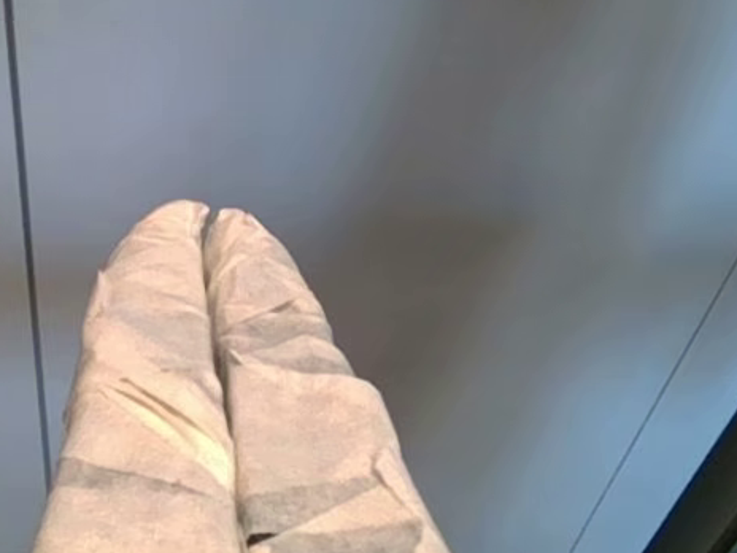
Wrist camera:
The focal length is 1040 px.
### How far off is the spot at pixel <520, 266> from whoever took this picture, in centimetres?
70.3 centimetres.

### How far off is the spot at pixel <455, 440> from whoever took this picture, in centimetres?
82.9 centimetres.

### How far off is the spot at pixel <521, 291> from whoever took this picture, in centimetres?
72.1 centimetres.

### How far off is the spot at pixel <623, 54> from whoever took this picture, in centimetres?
59.9 centimetres.

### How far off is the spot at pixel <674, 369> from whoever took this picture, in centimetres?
81.5 centimetres.

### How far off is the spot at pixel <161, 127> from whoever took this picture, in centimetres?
56.5 centimetres.

